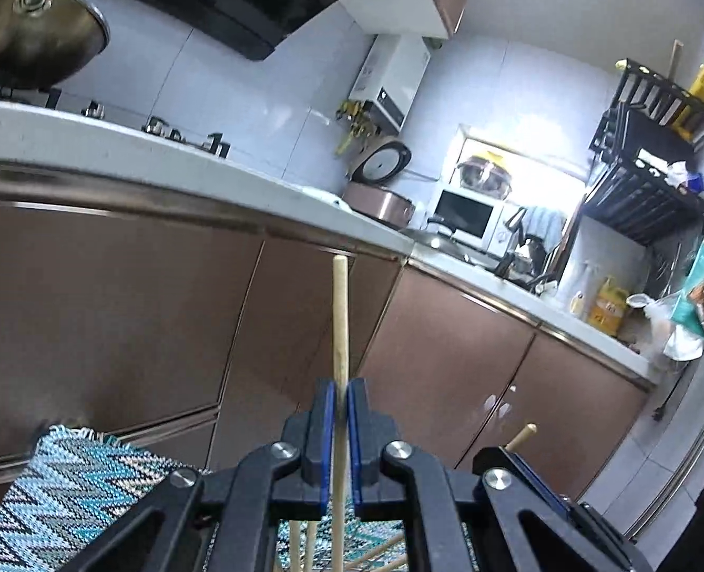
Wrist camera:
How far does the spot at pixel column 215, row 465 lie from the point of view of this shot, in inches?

22.1 in or so.

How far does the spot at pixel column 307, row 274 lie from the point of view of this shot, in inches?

22.9 in or so.

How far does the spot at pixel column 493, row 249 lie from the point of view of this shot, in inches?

51.6 in or so.

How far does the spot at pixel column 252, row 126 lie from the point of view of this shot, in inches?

37.4 in or so.

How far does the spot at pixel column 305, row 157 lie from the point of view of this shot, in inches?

48.1 in or so.

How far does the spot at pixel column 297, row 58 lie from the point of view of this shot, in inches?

37.1 in or so.

